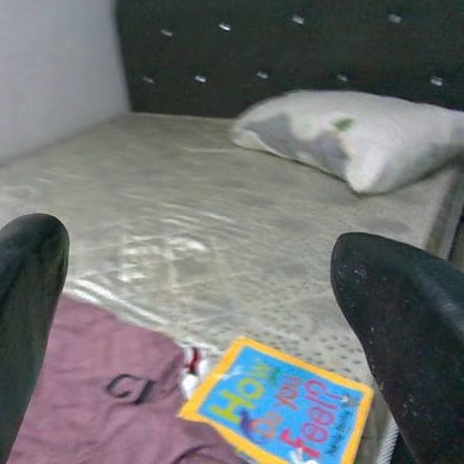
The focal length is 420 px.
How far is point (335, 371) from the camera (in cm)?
53.6
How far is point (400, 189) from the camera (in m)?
0.952
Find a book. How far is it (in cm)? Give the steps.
Pixel: (286, 406)
Edge pixels: (201, 381), (359, 443)
Apparent size = √((359 - 201)² + (443 - 381)²) = 170 px
Physical size ≈ 18.1 cm
Distance = focal length × physical size / apparent size = 420 × 18.1 / 170 = 44.7 cm
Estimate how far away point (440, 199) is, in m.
0.891
